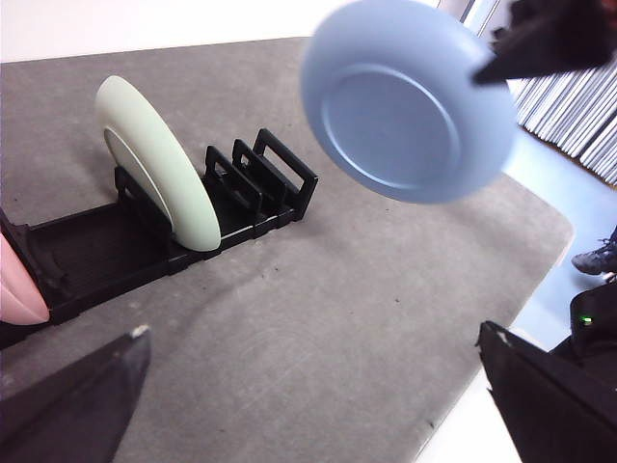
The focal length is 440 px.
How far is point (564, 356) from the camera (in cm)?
53.3
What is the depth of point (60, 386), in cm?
9.0
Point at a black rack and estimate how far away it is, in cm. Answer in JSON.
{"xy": [87, 258], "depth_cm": 47.6}
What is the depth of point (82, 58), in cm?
74.9
